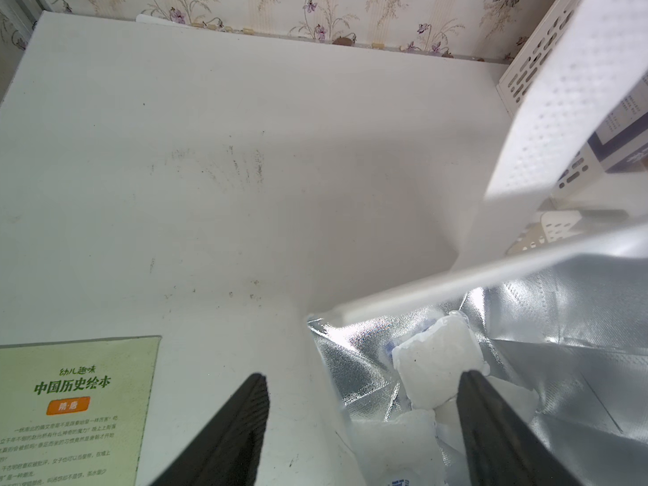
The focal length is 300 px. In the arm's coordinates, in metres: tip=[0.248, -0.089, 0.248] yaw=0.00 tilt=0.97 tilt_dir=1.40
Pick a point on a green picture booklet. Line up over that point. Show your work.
Green picture booklet: pixel (50, 415)
Where the gripper would land: (307, 383)
Gap right in the image ~ -0.212 m
Gap up in the image ~ -0.022 m
Image right, in the arm's axes = (cos(yaw), sin(yaw)) = (cos(0.00), sin(0.00)) = (1.000, 0.000)
Image up, in the arm's axes = (-sin(yaw), cos(yaw)) = (0.000, 1.000)
Move = gap right * image right + gap up * image up = -0.212 * (1.000, 0.000) + (-0.022) * (0.000, 1.000) = (-0.212, -0.022) m
Goal = tip + move = (0.248, -0.089) + (-0.212, -0.022) = (0.036, -0.111) m
Distance to move = sqrt((-0.212)**2 + (-0.022)**2) = 0.213 m
Lined up before moving (within 0.02 m)? 0.213 >= 0.02, so no
